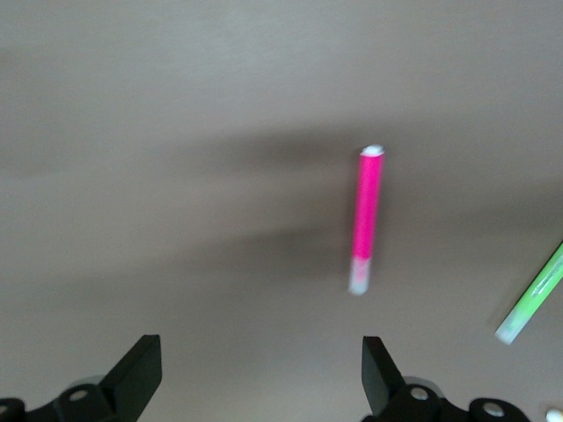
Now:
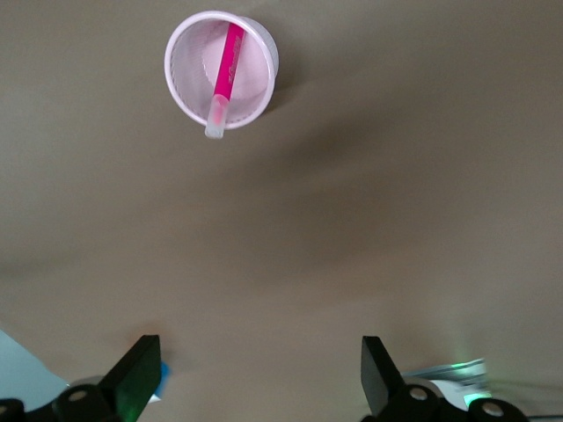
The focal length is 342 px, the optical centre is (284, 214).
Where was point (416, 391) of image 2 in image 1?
on the gripper
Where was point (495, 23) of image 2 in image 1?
[208, 165]
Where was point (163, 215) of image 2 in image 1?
out of view
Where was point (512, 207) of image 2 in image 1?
[250, 370]
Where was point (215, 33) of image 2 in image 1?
out of view
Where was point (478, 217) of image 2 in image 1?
[212, 374]
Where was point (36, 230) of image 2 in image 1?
out of view
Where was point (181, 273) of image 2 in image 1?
out of view
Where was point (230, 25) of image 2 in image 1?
out of view
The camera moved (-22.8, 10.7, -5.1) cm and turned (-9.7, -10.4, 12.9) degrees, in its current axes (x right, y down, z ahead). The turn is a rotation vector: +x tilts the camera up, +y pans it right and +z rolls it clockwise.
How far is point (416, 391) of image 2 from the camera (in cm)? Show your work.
In image 1: it moves with the camera, so can't triangulate
Depth by eye ≈ 10.5 cm
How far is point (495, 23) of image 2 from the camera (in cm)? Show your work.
In image 1: (208, 165)
Lens distortion: small
With the camera's turn undone = (208, 165) rotated by (9.7, 10.4, -12.9) degrees = (254, 118)
Shift in x = 254 - 495 = -241 px
Pixels from centre = 254 - 284 = -30 px
Depth = (focal length * move right - pixels from centre * move ahead) / shift = (342 * (-22.8) - (-30) * (-5.1)) / (-241) = (-7797.6 - 153) / (-241) = -7950.6 / (-241) = 33.0 cm
